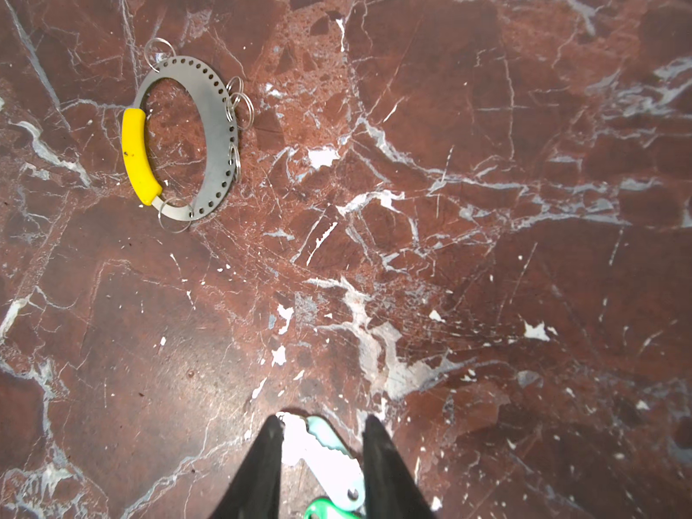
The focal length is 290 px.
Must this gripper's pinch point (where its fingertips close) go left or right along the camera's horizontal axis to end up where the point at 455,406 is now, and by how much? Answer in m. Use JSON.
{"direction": "right", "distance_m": 0.067}

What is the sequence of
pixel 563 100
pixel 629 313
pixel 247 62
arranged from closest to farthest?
pixel 629 313, pixel 563 100, pixel 247 62

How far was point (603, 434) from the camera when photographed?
0.153 m

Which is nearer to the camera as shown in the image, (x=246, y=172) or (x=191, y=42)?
(x=246, y=172)

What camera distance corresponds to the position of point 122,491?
0.559 ft

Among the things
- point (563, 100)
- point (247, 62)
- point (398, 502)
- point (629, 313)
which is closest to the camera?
point (398, 502)

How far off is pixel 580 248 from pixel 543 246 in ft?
0.058

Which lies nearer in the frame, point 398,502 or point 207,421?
point 398,502

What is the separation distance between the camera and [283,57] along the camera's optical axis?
218 millimetres

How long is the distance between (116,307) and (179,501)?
12.7 cm

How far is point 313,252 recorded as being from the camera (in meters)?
0.186

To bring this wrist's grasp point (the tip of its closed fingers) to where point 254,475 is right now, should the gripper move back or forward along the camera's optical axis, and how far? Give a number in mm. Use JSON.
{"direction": "back", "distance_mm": 28}

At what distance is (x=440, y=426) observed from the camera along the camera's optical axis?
0.160m

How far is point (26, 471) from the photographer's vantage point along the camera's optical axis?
0.589ft

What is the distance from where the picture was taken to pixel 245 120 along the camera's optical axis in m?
0.211

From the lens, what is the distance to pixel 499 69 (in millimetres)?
195

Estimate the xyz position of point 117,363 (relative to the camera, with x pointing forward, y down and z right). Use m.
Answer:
(0.187, 0.067, -0.158)

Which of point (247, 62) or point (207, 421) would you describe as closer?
point (207, 421)

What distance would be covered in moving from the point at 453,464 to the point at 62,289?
0.944 ft

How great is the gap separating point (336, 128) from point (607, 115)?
0.155m

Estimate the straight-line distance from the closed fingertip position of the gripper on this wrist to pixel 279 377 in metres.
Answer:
0.087

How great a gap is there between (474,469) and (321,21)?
287 millimetres

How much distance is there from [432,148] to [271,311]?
0.459 feet

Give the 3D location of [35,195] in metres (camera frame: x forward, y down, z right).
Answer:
(0.223, -0.051, -0.264)

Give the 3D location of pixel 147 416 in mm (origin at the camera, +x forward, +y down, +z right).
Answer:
(178, 96, -130)

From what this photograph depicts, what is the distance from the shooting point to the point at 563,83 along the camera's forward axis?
0.188 m

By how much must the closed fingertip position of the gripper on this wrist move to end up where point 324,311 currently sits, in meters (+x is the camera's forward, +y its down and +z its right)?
(0.085, -0.021, -0.004)
